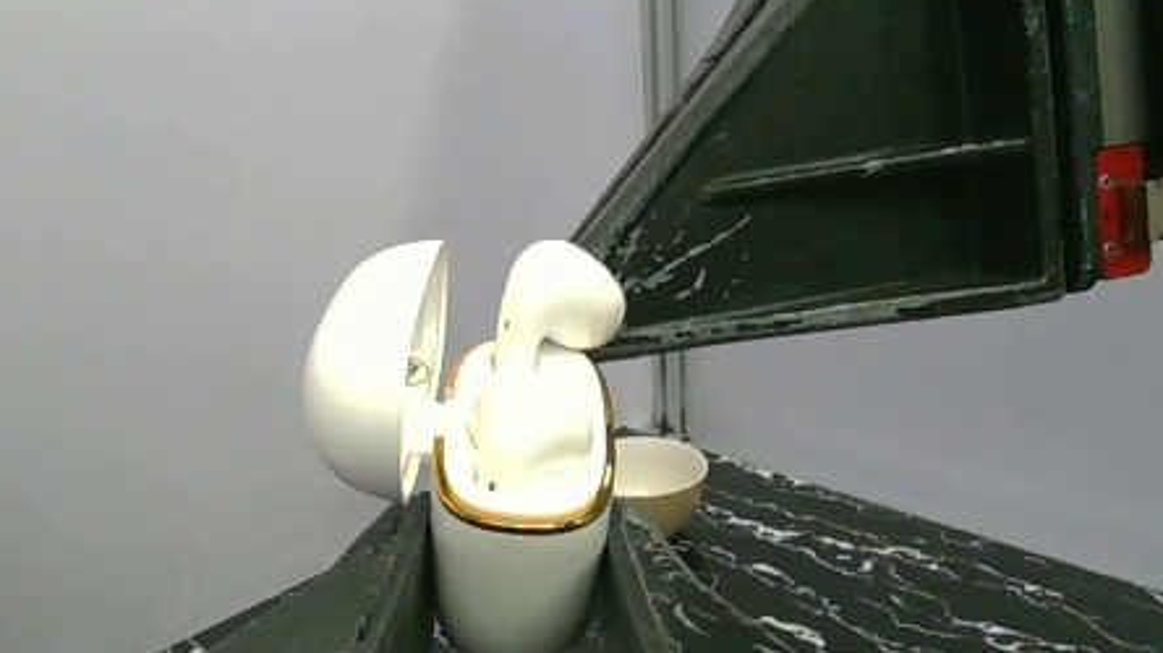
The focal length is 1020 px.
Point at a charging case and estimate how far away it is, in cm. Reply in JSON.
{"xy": [518, 549], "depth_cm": 11.8}
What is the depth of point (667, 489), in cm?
83.9
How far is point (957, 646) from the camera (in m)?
0.70
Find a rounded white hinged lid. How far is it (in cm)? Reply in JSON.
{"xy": [375, 353], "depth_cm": 12.3}
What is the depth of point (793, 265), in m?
0.16
